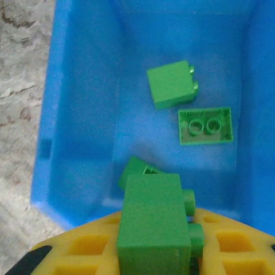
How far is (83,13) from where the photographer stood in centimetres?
15.1

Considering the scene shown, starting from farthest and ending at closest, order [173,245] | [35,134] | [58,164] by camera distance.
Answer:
1. [35,134]
2. [58,164]
3. [173,245]

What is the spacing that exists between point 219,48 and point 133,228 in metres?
0.22

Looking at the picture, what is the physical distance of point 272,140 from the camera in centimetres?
14.3

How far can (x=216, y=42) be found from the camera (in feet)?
0.74

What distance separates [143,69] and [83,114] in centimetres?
10.5

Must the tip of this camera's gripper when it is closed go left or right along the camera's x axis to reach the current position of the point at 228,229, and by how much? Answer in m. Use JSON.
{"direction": "right", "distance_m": 0.020}

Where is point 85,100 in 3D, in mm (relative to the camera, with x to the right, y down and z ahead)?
(-37, -26, 163)

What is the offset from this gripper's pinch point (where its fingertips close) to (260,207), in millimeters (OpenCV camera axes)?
(80, 16, 63)

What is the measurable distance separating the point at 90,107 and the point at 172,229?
5.14 inches

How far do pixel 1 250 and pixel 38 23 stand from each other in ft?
0.85

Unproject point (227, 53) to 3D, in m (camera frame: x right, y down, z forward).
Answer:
(0.093, -0.087, 0.224)

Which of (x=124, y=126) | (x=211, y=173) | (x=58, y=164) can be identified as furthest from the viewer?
(x=124, y=126)

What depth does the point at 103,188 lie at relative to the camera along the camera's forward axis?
0.21 meters

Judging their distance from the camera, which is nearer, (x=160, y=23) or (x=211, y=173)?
(x=211, y=173)

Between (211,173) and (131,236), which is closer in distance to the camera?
(131,236)

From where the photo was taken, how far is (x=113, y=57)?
0.704 feet

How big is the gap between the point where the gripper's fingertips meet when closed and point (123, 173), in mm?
125

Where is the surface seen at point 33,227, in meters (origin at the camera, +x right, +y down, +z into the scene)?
(-0.112, 0.097, 0.249)

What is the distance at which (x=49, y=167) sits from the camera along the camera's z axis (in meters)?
0.13

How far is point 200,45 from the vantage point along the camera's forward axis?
230 millimetres

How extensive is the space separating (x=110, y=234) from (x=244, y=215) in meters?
0.16

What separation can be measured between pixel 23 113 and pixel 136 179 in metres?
0.23

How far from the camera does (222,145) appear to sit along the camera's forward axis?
0.709 ft

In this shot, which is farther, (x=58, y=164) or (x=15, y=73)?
(x=15, y=73)

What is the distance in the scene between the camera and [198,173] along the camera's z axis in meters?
0.22

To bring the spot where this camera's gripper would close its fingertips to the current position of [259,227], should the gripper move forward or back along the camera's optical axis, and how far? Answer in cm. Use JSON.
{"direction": "forward", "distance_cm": 5.9}
